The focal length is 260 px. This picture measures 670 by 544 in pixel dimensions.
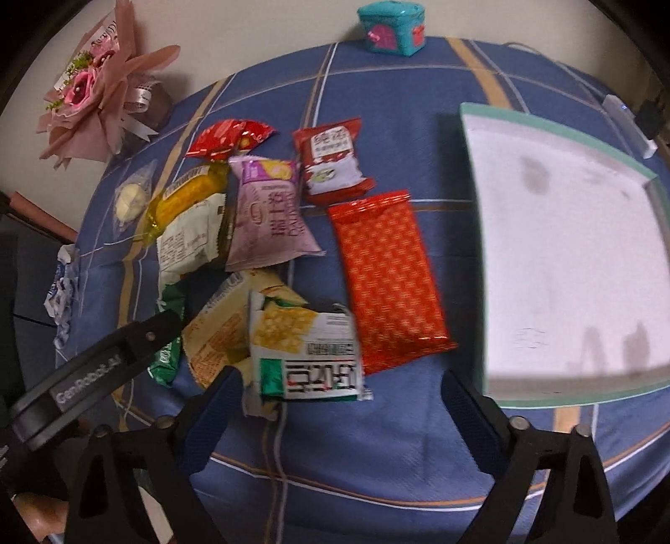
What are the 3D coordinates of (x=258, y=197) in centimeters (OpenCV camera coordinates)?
(-5.3, -6.4, 15.7)

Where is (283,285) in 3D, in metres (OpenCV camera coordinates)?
(-0.036, -0.006, 0.163)

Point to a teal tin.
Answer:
(391,27)

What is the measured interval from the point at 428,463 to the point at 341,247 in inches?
5.98

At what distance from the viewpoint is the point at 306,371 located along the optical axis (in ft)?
0.402

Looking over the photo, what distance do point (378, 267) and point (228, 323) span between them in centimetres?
9.9

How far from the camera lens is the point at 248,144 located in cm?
21.7

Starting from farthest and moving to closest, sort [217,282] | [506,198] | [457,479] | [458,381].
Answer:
[217,282] → [506,198] → [457,479] → [458,381]

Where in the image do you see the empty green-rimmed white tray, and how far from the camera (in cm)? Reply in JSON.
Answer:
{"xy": [478, 234], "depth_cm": 14.0}

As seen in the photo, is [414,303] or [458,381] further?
[414,303]

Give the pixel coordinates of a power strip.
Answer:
[628, 124]

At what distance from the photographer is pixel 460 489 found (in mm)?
115

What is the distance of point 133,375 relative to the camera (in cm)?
8.2

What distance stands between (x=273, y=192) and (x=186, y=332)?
112 mm

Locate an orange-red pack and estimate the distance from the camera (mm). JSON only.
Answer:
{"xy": [387, 278], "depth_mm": 155}

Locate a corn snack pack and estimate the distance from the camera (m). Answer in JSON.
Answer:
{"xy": [307, 351], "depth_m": 0.127}

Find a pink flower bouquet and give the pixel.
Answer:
(94, 90)

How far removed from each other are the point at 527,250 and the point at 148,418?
0.356 m

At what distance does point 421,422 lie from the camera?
135 millimetres

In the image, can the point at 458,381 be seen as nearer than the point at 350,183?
Yes

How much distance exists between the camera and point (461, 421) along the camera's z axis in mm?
82

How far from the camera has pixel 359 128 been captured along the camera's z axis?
20.1 cm

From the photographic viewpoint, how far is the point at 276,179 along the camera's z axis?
0.165m
